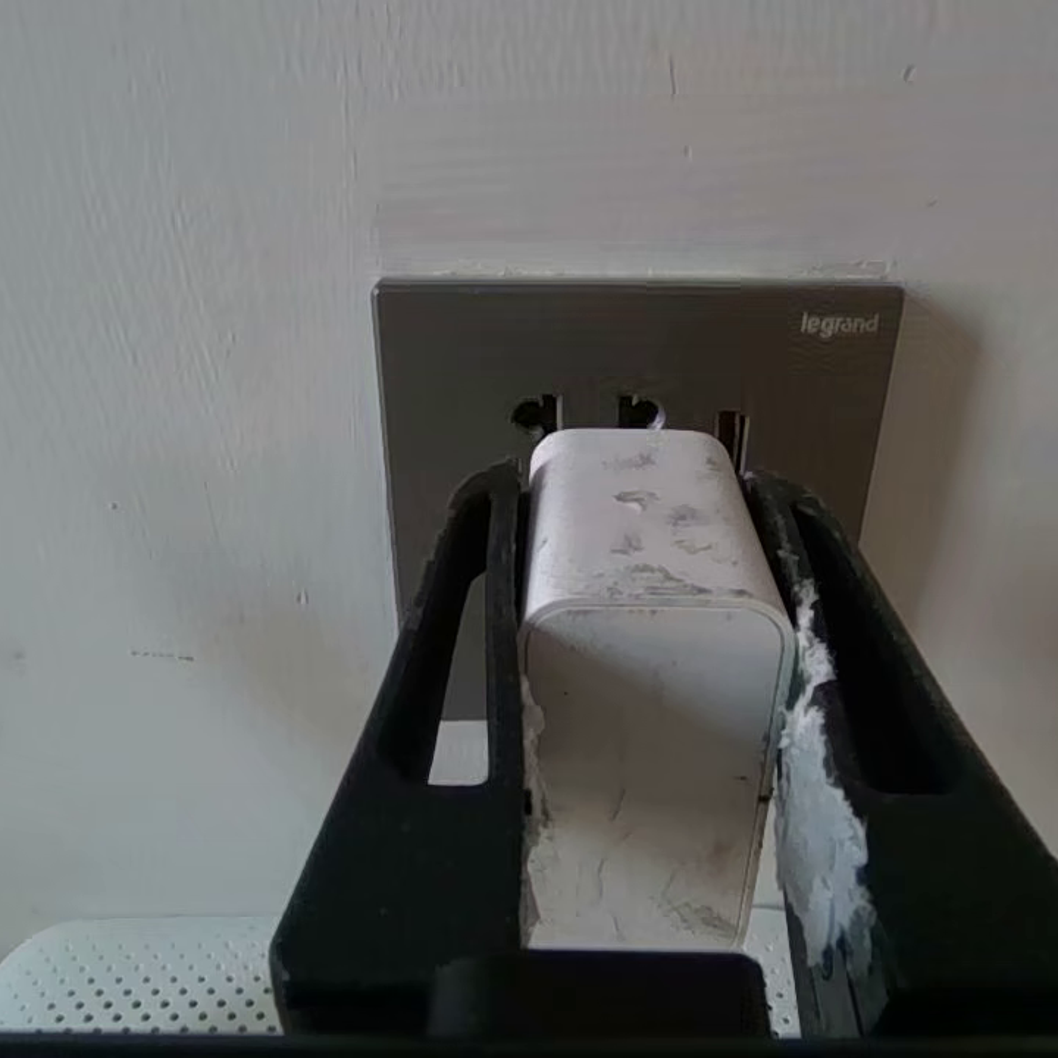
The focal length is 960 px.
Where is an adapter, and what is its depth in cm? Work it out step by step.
Pixel: (656, 648)
Edges: (525, 685), (785, 692)
Size in pixels = √((785 − 525)² + (692 − 685)²) = 260 px
Real size ≈ 2.6 cm
Depth = focal length × real size ÷ size in pixels = 960 × 2.6 ÷ 260 = 9.6 cm
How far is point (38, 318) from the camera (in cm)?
16.0
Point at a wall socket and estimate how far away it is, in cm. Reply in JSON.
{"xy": [450, 353], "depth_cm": 15.7}
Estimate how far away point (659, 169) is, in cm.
15.0
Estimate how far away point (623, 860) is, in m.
0.109
